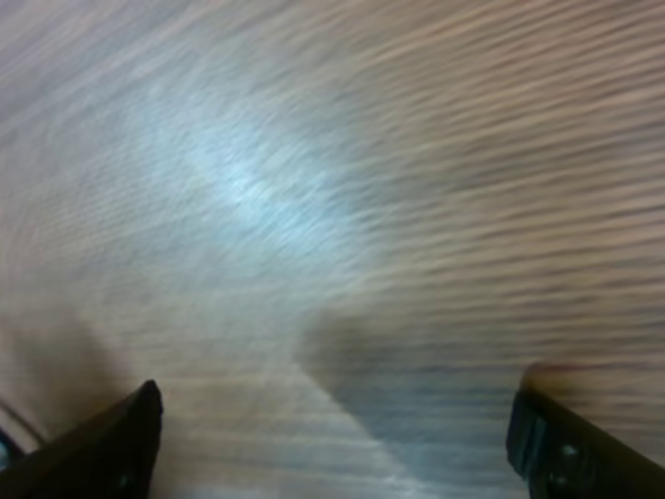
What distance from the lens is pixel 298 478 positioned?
128 millimetres

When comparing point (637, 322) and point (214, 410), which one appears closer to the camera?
point (637, 322)

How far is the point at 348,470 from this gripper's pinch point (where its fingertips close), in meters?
0.034

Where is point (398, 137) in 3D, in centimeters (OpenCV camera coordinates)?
(1.4, -2.4, 9.8)

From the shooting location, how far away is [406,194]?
0.325 feet

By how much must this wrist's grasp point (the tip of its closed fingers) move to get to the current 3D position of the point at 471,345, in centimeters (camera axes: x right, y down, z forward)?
(2.9, -1.3, 0.4)

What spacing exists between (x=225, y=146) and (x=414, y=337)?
68mm

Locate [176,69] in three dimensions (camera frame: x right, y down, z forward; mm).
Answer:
(-42, -48, 121)

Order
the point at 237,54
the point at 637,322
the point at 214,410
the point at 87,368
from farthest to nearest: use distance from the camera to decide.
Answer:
the point at 87,368 → the point at 214,410 → the point at 237,54 → the point at 637,322

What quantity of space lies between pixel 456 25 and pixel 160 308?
0.367 feet

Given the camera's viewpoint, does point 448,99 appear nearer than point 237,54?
Yes

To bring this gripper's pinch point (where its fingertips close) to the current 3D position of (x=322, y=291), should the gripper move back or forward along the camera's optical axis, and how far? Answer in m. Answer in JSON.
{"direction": "forward", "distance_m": 0.018}

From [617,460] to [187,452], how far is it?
12.5 cm

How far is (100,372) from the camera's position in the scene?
15.8 cm

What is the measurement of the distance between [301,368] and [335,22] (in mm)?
85

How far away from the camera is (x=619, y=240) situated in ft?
0.271

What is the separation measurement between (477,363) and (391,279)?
27 mm

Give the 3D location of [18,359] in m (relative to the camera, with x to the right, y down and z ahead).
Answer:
(-0.124, 0.044, 0.180)

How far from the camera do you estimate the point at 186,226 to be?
5.06 inches

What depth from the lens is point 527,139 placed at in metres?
0.087

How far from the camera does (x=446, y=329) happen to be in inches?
3.95

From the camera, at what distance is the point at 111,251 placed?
144mm

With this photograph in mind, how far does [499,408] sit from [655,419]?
29mm

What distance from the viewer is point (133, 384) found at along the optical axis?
152 mm

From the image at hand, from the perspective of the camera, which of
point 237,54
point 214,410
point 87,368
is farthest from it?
point 87,368

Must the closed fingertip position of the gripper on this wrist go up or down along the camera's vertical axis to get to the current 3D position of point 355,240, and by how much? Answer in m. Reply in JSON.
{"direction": "up", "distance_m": 0.037}

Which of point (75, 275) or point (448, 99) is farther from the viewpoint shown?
point (75, 275)
